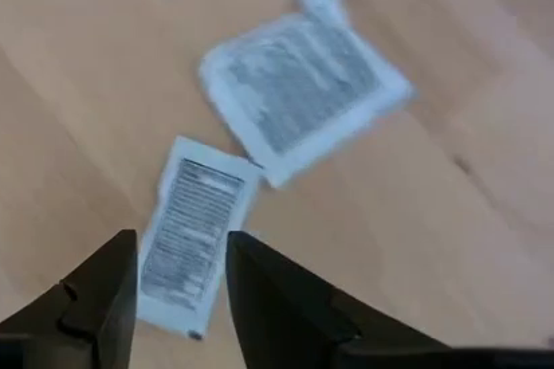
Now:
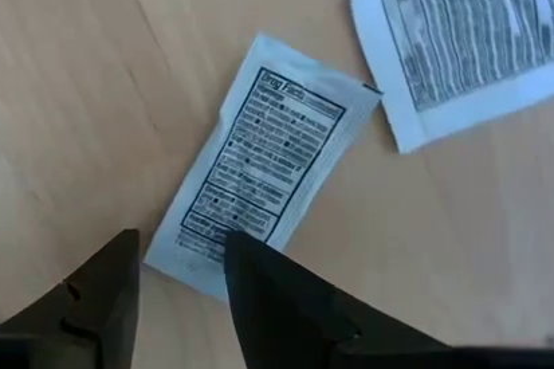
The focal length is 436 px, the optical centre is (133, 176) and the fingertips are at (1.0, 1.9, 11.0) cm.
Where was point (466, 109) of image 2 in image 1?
[310, 146]
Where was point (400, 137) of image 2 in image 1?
[274, 178]
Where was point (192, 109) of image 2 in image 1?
[124, 198]
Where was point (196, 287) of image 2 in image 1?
[161, 326]
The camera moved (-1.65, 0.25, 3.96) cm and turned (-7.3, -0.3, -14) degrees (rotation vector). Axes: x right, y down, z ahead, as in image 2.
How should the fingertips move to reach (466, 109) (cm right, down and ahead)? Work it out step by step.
Match in image 1: (310, 146)
Lens distortion: small
With the camera's turn undone = (310, 146) rotated by (7.3, 0.3, 14) degrees = (323, 135)
Disparity in x = 323 − 466 = -143 px
Pixels from centre = 323 − 133 = 190 px
Depth = (focal length × move right − pixels from centre × move ahead) / disparity = (436 × (-1.65) − 190 × 3.96) / (-143) = (-719.4 − 752.4) / (-143) = -1471.8 / (-143) = 10.3 cm
Right of the camera = (x − centre x) × depth / focal length = (466 − 133) × 10.3 / 436 = 7.9 cm
Down from the camera = (y − centre y) × depth / focal length = (109 − 176) × 10.3 / 436 = -1.6 cm
Offset = (right, down, depth) − fingertips = (7.9, -1.6, 10.3) − (1.0, 1.9, 11.0) = (6.9, -3.5, -0.7) cm
Would the fingertips close on that exact spot? no
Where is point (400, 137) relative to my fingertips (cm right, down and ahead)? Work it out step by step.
Match in image 1: (274, 178)
Lens distortion: small
With the camera's turn undone = (274, 178) rotated by (7.3, 0.3, 14) degrees = (279, 157)
Disparity in x = 279 − 400 = -121 px
Pixels from centre = 279 − 133 = 146 px
Depth = (focal length × move right − pixels from centre × move ahead) / disparity = (436 × (-1.65) − 146 × 3.96) / (-121) = (-719.4 − 578.16) / (-121) = -1297.56 / (-121) = 10.7 cm
Right of the camera = (x − centre x) × depth / focal length = (400 − 133) × 10.7 / 436 = 6.6 cm
Down from the camera = (y − centre y) × depth / focal length = (137 − 176) × 10.7 / 436 = -1.0 cm
Offset = (right, down, depth) − fingertips = (6.6, -1.0, 10.7) − (1.0, 1.9, 11.0) = (5.6, -2.9, -0.3) cm
Would the fingertips close on that exact spot? no
